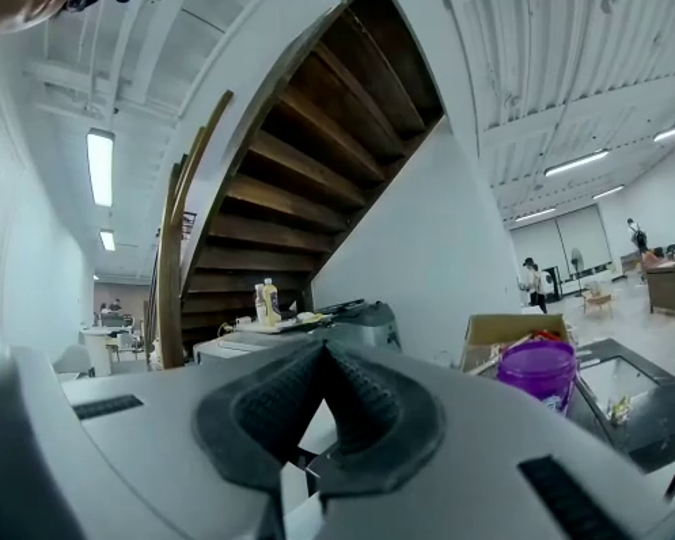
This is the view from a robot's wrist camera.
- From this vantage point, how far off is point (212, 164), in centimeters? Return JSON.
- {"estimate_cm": 144.3}
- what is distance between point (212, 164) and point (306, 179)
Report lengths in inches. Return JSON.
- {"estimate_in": 37.4}
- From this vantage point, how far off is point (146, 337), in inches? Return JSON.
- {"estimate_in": 79.0}
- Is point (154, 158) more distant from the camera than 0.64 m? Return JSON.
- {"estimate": true}
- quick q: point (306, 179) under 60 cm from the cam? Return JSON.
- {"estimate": false}
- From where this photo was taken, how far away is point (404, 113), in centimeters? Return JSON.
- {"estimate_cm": 125.4}
